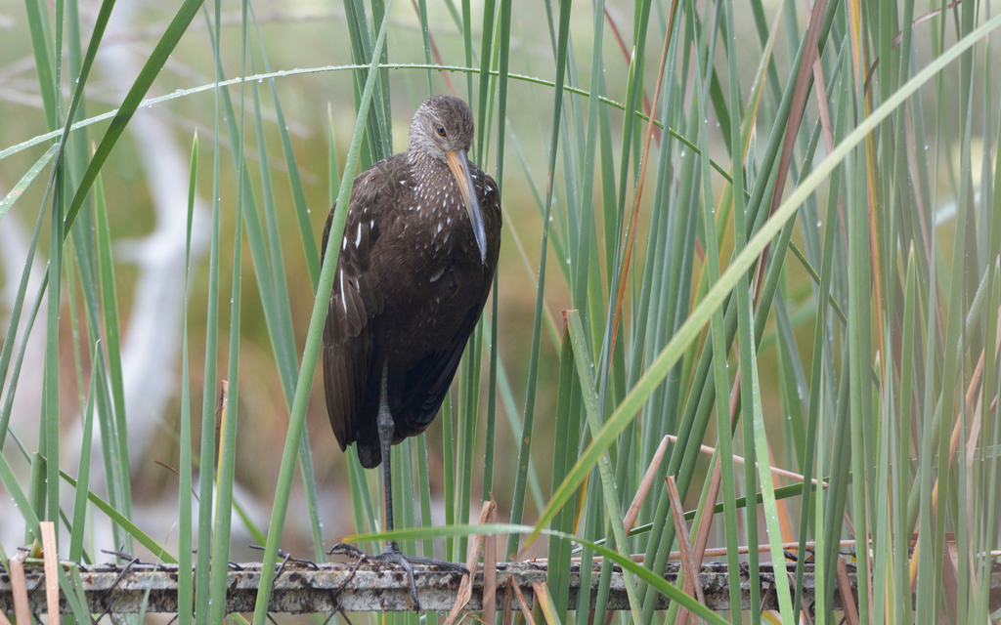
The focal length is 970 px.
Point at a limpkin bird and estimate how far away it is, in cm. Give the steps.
Pixel: (408, 292)
Endpoints: (360, 552), (448, 96)
Size in pixels = √((448 - 360)² + (552 - 96)²) = 464 px
Physical size ≈ 46.0 cm
Depth = focal length × physical size / size in pixels = 970 × 46.0 / 464 = 96.2 cm
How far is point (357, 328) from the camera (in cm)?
96.3
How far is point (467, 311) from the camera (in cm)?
97.6
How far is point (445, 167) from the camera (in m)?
0.968
